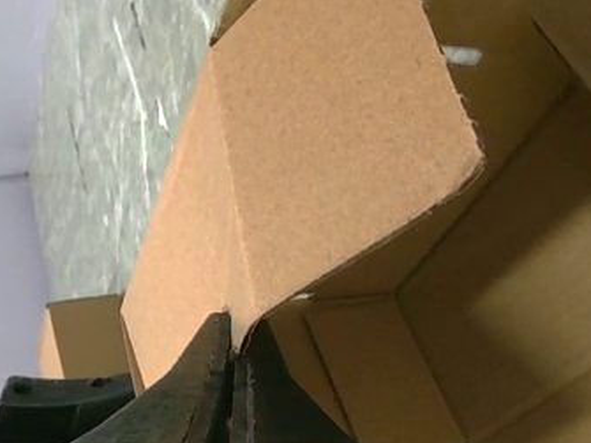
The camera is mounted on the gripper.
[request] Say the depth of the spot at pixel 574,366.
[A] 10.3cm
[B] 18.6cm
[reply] B
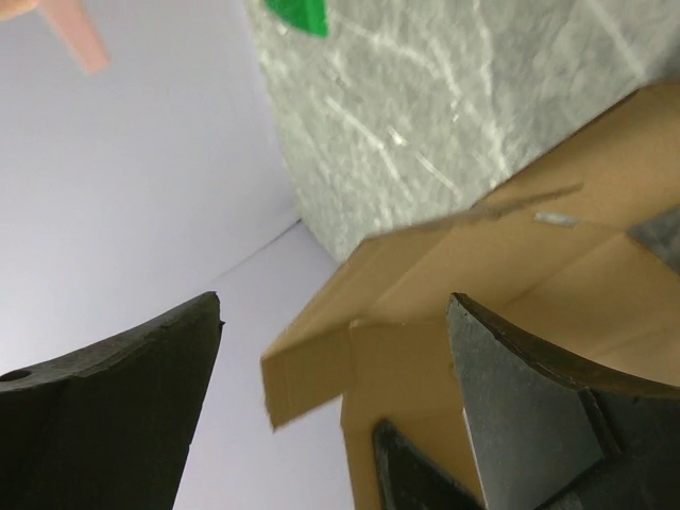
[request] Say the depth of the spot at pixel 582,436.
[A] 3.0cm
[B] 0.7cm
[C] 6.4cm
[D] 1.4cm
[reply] C
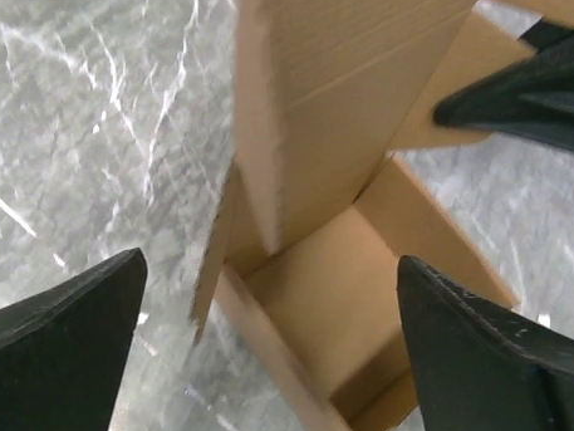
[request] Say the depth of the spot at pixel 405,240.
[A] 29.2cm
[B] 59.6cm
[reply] A
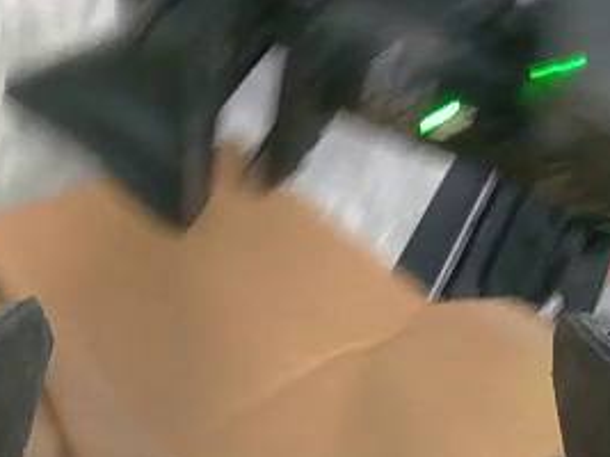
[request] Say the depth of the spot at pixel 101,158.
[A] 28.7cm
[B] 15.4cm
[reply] A
